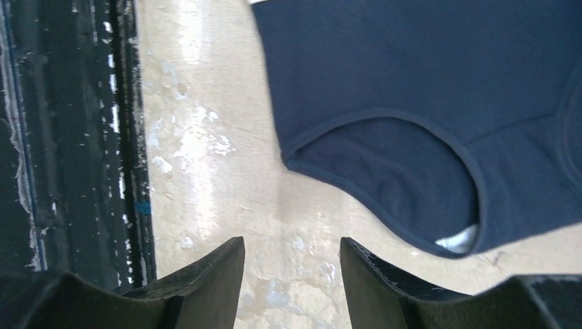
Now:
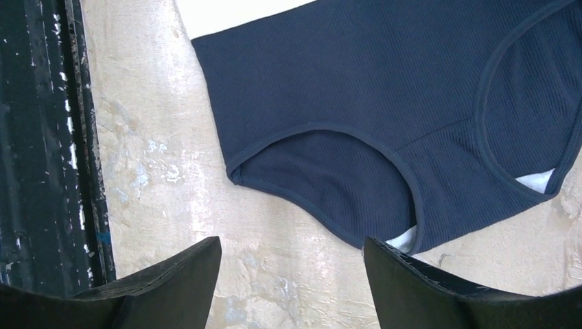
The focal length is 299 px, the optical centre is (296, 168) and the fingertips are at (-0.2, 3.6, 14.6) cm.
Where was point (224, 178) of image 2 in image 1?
[277, 155]
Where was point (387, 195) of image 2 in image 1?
[451, 192]
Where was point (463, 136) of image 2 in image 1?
[540, 133]
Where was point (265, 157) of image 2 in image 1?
[325, 142]
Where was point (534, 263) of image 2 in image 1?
out of view
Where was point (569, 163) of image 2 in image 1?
out of view
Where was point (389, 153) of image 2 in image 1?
[458, 147]
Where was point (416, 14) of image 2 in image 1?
out of view
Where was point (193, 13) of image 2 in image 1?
out of view
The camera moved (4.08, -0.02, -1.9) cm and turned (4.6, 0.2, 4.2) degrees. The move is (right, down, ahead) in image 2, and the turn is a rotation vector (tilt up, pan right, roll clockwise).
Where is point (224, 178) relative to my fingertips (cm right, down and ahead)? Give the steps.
Match in image 1: (277, 155)
Lens distortion: small
Corrected for the turn = (277, 155) rotated by (-4.6, -0.2, -4.2) degrees = (276, 180)
Shift in x = 276 - 224 = 52 px
Pixels from centre = 276 - 296 = -20 px
Depth = (focal length * move right - pixels from centre * move ahead) / shift = (299 * 4.08 - (-20) * (-1.9)) / 52 = (1219.92 - 38) / 52 = 1181.92 / 52 = 22.7 cm
Right of the camera = (x - centre x) * depth / focal length = (224 - 296) * 22.7 / 299 = -5.5 cm
Down from the camera = (y - centre y) * depth / focal length = (178 - 168) * 22.7 / 299 = 0.8 cm
Offset = (right, down, depth) - fingertips = (-5.5, 0.8, 22.7) - (-0.2, 3.6, 14.6) = (-5.3, -2.8, 8.1) cm
Would the fingertips close on that exact spot? no
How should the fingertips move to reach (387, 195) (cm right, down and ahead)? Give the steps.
Match in image 1: (451, 192)
Lens distortion: small
Corrected for the turn = (451, 192) rotated by (-4.6, -0.2, -4.2) degrees = (453, 205)
Shift in x = 453 - 387 = 66 px
Pixels from centre = 453 - 296 = 157 px
Depth = (focal length * move right - pixels from centre * move ahead) / shift = (299 * 4.08 - 157 * (-1.9)) / 66 = (1219.92 - (-298.3)) / 66 = 1518.22 / 66 = 23.0 cm
Right of the camera = (x - centre x) * depth / focal length = (387 - 296) * 23.0 / 299 = 7.0 cm
Down from the camera = (y - centre y) * depth / focal length = (195 - 168) * 23.0 / 299 = 2.1 cm
Offset = (right, down, depth) - fingertips = (7.0, 2.1, 23.0) - (-0.2, 3.6, 14.6) = (7.2, -1.5, 8.4) cm
Would the fingertips close on that exact spot? no
